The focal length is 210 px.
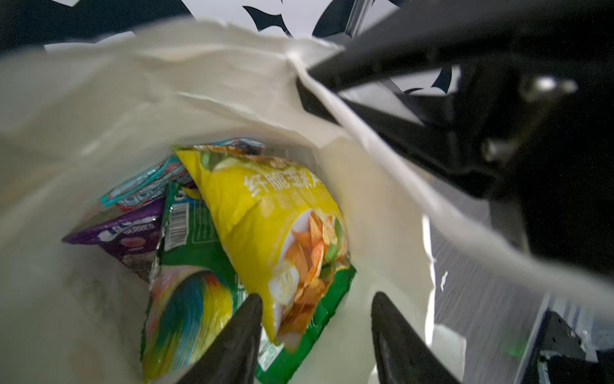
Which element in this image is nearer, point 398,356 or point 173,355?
point 398,356

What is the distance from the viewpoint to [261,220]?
0.130 metres

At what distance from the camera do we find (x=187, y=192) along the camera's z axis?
18.0 cm

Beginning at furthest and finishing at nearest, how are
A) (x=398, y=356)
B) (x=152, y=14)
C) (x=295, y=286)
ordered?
(x=152, y=14), (x=295, y=286), (x=398, y=356)

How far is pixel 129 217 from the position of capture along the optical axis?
6.62 inches

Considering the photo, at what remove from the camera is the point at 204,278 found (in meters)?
0.159

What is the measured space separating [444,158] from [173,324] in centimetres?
18.9

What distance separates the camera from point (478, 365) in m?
0.320

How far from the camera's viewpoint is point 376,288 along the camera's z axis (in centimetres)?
19.1

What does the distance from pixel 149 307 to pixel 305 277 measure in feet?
0.407

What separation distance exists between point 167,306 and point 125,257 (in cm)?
8.1

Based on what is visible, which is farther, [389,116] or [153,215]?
[153,215]

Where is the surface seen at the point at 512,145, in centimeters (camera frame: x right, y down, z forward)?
(6.0, -1.0, 6.5)

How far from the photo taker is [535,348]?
349 millimetres

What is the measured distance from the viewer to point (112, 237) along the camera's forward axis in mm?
173

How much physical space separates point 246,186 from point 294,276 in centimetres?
6.1

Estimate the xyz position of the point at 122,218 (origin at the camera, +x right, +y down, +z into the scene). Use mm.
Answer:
(-150, 26, 166)
